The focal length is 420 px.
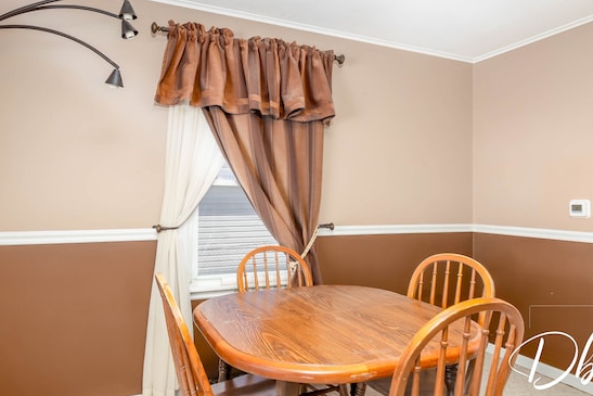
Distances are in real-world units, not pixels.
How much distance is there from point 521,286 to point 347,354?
2363 mm

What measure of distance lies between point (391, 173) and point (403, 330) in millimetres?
1825

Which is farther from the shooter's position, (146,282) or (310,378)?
(146,282)

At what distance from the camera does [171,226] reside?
95.6 inches

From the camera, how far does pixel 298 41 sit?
288 cm

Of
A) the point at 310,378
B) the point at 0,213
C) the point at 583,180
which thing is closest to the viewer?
the point at 310,378

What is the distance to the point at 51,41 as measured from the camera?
7.32 ft

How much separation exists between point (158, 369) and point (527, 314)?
2575 mm

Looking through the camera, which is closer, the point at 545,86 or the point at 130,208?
the point at 130,208

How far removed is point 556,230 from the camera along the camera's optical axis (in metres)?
2.92

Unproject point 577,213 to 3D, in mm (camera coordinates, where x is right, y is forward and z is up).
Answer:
(1832, 2804, -101)

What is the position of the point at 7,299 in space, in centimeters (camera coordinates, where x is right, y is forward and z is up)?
(-151, 212, -53)

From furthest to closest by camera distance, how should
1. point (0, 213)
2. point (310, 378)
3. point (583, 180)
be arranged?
point (583, 180), point (0, 213), point (310, 378)

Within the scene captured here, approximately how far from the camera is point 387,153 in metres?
3.19

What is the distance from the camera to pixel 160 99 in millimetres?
2369

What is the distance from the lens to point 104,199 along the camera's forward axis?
92.1 inches

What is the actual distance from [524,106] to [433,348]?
2.47 meters

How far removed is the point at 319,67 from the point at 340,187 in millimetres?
831

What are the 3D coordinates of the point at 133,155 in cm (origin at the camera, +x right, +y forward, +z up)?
(-95, 241, 25)

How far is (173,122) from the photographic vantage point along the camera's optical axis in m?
2.48

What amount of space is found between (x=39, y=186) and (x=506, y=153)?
318 cm

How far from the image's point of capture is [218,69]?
2.46 meters

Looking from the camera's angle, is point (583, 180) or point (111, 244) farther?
point (583, 180)
